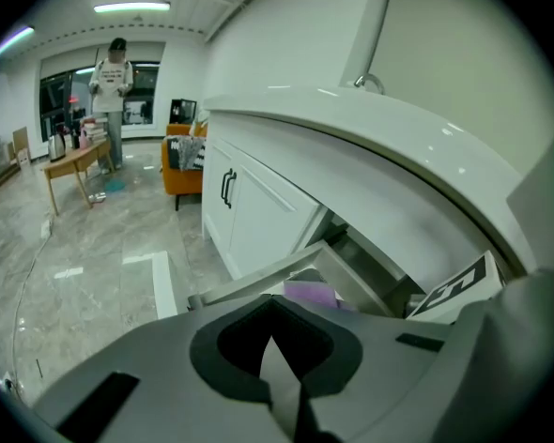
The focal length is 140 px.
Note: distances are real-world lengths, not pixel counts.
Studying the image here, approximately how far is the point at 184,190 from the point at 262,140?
92.8 centimetres

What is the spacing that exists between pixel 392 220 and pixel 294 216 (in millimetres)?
150

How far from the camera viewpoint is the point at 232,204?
1.418 feet

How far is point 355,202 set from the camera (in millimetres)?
165

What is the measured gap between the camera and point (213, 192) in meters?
0.564

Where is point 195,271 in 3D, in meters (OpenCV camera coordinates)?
(-0.439, 0.272, 0.676)

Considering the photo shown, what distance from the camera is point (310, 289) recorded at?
16.5cm

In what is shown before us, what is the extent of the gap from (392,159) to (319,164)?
0.096m

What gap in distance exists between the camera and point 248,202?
1.178ft

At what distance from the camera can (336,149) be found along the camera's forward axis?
16.8cm

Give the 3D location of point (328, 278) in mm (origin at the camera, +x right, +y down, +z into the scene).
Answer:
(98, 108, 253)

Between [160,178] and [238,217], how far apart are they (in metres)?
1.543

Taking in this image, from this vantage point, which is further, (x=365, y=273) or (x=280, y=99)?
(x=365, y=273)

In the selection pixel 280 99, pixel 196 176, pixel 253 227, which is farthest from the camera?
pixel 196 176

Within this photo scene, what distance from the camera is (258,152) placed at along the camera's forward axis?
0.962ft

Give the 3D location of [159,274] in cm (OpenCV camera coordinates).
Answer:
(-9.4, 4.2, 8.9)

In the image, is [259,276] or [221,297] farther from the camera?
[259,276]

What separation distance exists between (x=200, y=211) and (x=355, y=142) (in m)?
1.172

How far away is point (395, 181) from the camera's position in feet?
0.407

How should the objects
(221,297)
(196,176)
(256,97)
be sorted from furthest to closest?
(196,176) → (256,97) → (221,297)

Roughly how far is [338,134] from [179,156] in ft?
3.158

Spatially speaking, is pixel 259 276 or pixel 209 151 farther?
pixel 209 151

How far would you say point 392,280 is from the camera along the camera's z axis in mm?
490
